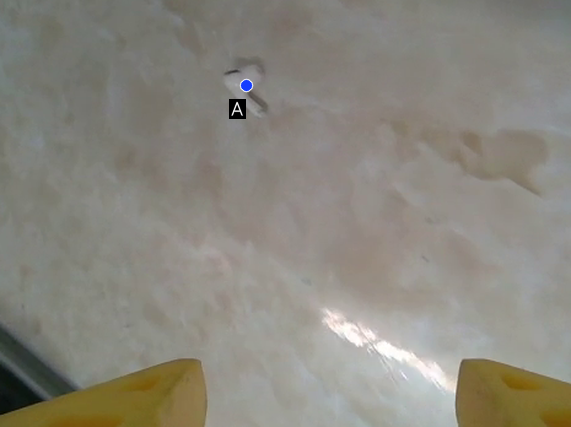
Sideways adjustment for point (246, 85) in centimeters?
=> 4.8 cm left
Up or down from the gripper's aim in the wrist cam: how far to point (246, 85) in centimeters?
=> 1.0 cm up
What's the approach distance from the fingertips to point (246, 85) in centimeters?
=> Approximately 21.7 cm
